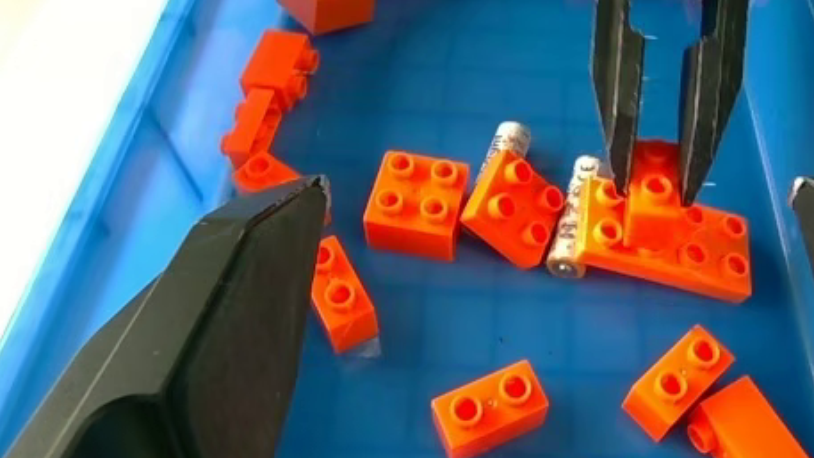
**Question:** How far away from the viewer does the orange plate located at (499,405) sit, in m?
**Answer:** Roughly 0.18 metres from the viewpoint.

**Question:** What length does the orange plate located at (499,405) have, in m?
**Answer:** Somewhere around 0.03 metres.

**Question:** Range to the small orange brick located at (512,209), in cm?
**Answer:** It's 22 centimetres away.

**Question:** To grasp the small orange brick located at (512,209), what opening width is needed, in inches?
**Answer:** Around 1 inch across.

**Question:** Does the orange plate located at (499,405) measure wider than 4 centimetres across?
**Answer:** no

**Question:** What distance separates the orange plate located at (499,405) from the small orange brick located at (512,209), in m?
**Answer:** That's roughly 0.06 metres.

